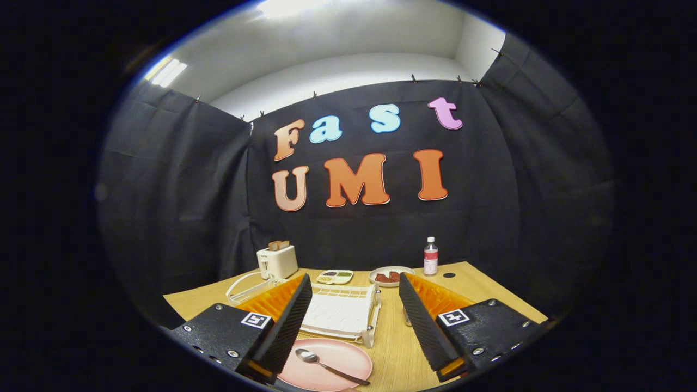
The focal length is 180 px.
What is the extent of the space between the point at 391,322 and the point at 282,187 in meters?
1.007

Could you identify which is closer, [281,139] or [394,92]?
[394,92]

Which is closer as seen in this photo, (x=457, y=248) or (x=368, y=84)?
(x=457, y=248)

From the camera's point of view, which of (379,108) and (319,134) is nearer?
(379,108)

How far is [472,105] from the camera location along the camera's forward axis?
733 millimetres

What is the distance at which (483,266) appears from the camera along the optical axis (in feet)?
2.286

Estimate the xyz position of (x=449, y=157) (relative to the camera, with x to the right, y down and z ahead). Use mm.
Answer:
(493, -272, 791)

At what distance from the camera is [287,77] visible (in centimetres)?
122.6

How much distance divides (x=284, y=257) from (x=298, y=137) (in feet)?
2.770

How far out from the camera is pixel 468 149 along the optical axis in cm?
75.7

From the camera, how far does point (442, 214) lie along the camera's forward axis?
792 mm

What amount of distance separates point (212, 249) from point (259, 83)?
6.468ft

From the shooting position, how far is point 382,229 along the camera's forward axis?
872 millimetres

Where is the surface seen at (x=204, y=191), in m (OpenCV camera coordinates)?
(-0.912, -0.081, 0.810)

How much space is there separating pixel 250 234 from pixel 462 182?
1.356 metres

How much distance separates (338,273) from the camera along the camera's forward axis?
2.434ft

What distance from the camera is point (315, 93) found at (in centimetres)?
106.6

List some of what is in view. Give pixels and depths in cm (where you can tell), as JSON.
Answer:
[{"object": "metal spoon", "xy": [326, 364]}, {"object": "toaster", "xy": [277, 261], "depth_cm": 66.4}, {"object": "divided dish", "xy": [335, 277], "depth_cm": 69.8}, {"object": "wooden table", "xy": [391, 349]}, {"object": "bottle", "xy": [431, 255], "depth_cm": 62.5}, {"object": "glass", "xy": [407, 316]}]
